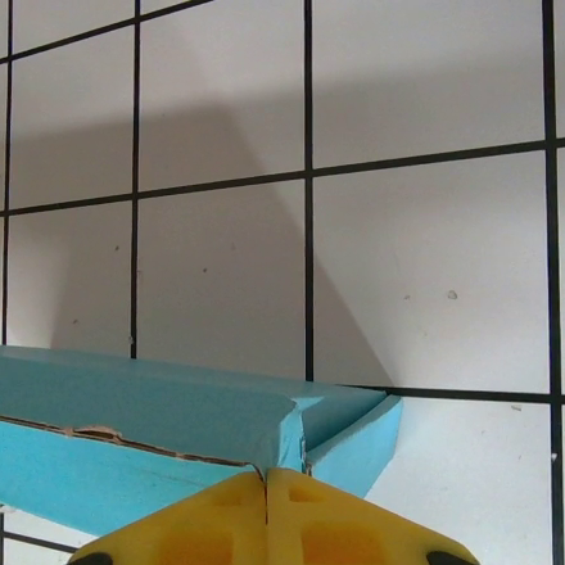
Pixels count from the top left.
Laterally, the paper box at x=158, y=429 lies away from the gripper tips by 2.2 cm left.
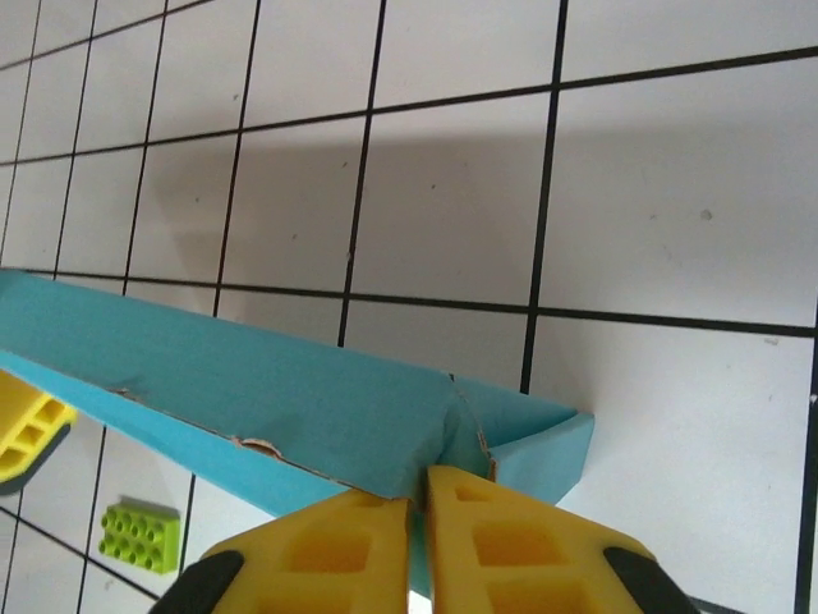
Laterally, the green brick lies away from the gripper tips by 17.0 cm left.
